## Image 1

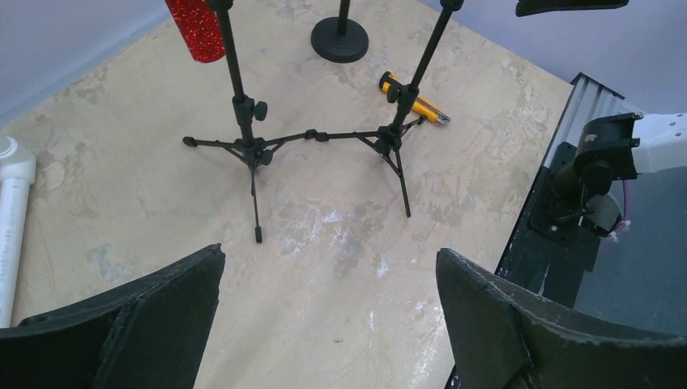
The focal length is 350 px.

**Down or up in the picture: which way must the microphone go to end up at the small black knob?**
down

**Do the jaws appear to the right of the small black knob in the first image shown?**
yes

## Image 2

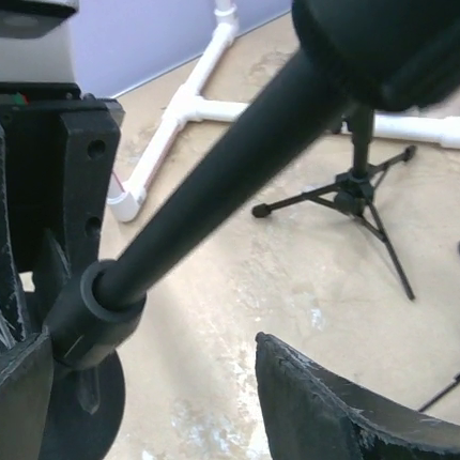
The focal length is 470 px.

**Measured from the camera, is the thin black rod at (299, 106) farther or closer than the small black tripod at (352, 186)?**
closer

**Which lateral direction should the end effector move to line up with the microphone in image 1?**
left

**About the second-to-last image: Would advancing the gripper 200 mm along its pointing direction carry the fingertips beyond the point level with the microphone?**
no

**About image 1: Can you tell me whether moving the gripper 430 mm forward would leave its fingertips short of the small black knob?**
no

